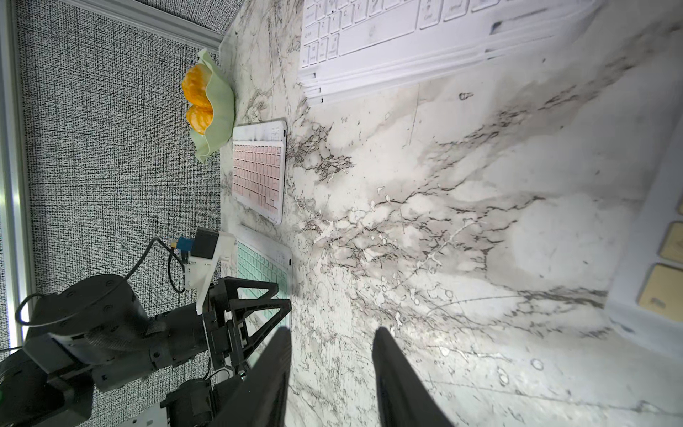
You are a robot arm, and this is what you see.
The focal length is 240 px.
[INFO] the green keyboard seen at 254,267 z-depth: 475 mm
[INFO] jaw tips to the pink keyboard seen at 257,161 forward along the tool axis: 368 mm
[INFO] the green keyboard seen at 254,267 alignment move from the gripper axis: 158 mm to the left and 224 mm down
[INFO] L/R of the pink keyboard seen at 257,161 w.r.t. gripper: left
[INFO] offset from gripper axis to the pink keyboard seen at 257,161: 143 mm to the left and 38 mm down
